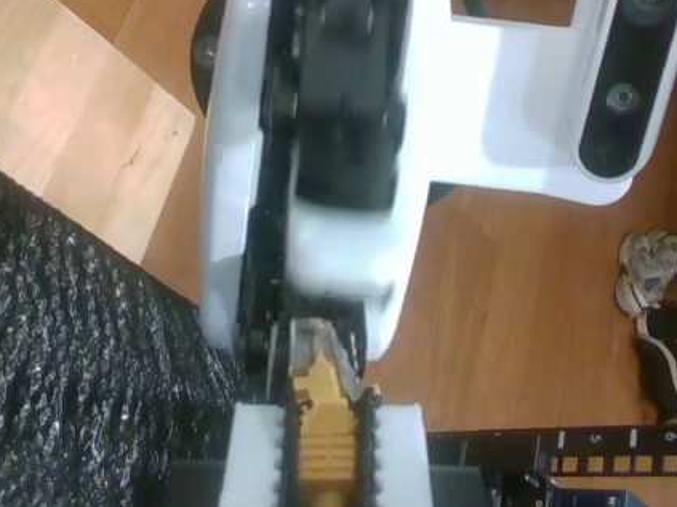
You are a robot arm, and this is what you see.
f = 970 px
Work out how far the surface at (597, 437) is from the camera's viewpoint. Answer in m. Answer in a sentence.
From the lens, the surface at (597, 437) is about 0.59 metres away.

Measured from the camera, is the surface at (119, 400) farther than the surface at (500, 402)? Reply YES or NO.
NO

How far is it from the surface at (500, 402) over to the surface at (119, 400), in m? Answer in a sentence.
A straight line from the surface at (500, 402) to the surface at (119, 400) would be 2.52 metres long.

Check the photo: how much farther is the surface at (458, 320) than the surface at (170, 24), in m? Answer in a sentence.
Compared with the surface at (170, 24), the surface at (458, 320) is farther from the lens by 0.78 metres.

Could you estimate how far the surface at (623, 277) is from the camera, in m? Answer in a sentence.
By my estimate, the surface at (623, 277) is 3.83 metres from the camera.

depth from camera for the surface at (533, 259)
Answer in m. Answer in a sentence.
Relative to the camera, the surface at (533, 259) sits at a depth of 3.24 metres.

